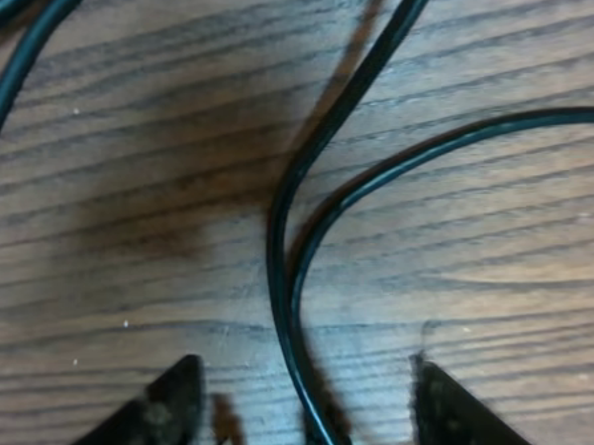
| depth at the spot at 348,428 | 0.14 meters |
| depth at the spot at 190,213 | 0.12 meters |
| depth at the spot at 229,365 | 0.13 meters |
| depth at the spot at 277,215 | 0.12 meters |
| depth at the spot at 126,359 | 0.13 meters |
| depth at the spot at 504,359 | 0.13 meters |
